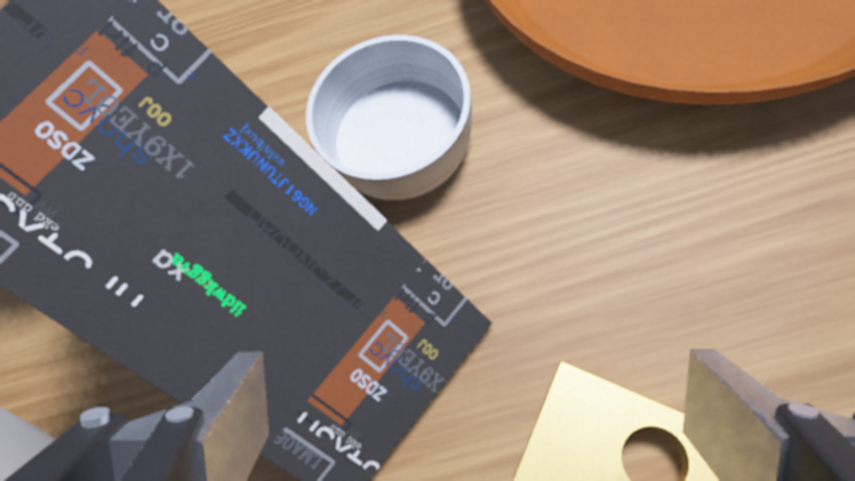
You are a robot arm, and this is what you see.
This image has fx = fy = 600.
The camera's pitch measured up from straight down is 23 degrees.
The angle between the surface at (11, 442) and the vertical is 11 degrees.
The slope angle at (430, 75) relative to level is 79 degrees.
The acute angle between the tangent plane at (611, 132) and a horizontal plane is 0 degrees.
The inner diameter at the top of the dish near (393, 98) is 6.4 centimeters.
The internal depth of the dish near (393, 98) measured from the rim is 2.5 centimeters.
